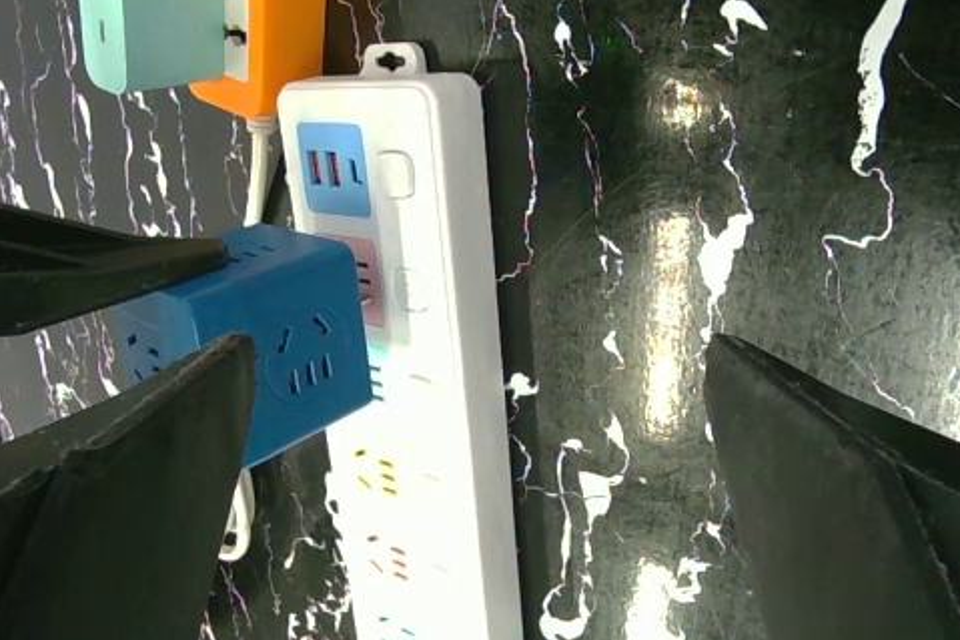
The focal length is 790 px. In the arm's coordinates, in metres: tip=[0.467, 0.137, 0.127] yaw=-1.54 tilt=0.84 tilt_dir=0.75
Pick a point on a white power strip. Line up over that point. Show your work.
White power strip: pixel (383, 145)
Going straight down, the gripper lands at: (706, 227)
Error right in the picture ≈ -0.101 m
Error up in the picture ≈ 0.020 m
Picture right, in the arm's axes = (cos(yaw), sin(yaw)) = (cos(-1.54), sin(-1.54)) = (0.031, -1.000)
Picture up, in the arm's axes = (-sin(yaw), cos(yaw)) = (1.000, 0.031)
Move = error right · picture right + error up · picture up = -0.101 · (0.031, -1.000) + 0.020 · (1.000, 0.031) = (0.017, 0.102) m
Target = tip + move = (0.467, 0.137) + (0.017, 0.102) = (0.484, 0.239) m
Length of the move = √(0.017² + 0.102²) = 0.103 m
Lined up to begin with (within 0.02 m)? 0.103 ≥ 0.02, so no
